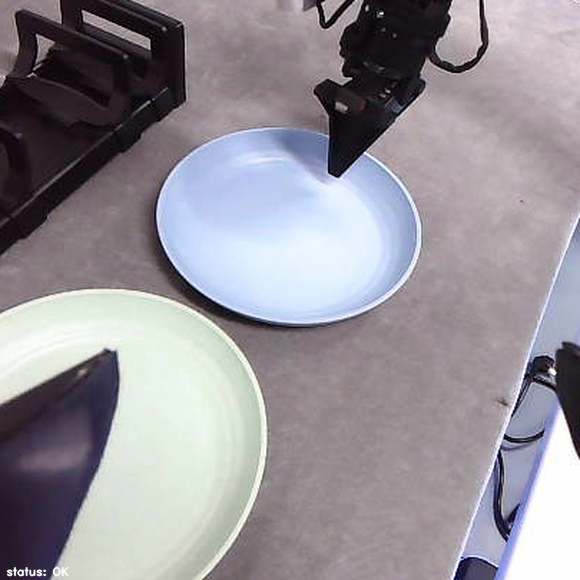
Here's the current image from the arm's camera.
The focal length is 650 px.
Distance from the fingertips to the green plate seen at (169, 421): 293 mm.
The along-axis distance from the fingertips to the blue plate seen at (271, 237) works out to 360 mm.
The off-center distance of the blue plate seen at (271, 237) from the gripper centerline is 53 mm to the left.
